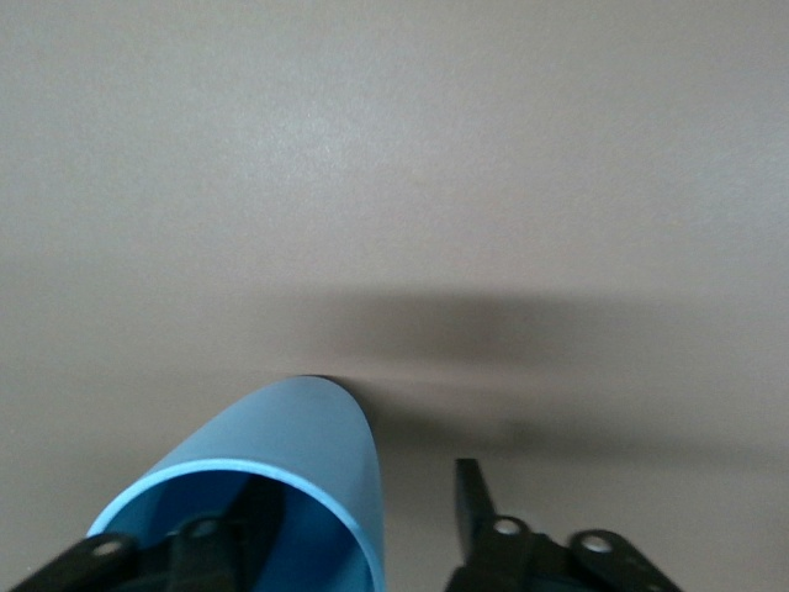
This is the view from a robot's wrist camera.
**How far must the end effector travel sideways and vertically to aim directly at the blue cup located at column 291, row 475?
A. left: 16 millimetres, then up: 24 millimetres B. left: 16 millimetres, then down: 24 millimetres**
A

